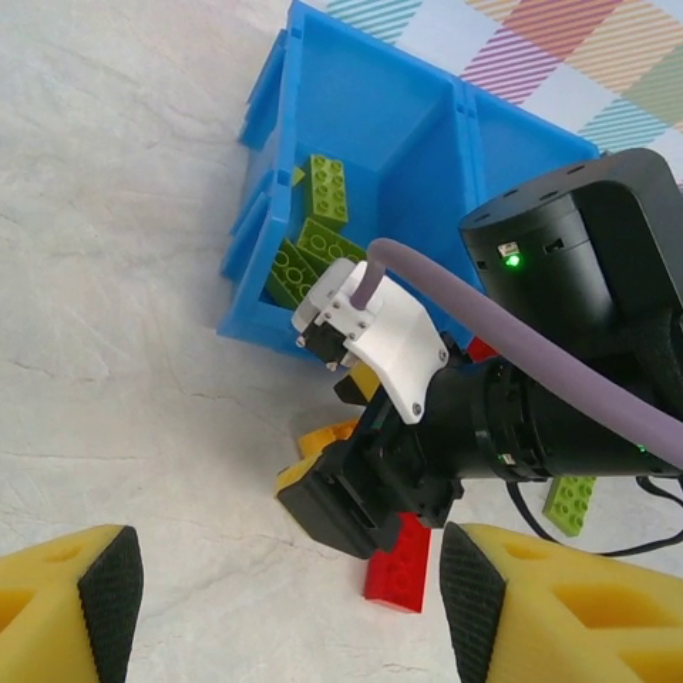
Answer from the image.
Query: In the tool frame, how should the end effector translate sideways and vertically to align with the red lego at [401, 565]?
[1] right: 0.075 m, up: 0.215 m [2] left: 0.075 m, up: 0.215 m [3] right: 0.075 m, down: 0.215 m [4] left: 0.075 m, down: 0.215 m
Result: [3] right: 0.075 m, down: 0.215 m
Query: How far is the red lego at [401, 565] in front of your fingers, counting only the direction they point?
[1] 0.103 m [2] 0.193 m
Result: [2] 0.193 m
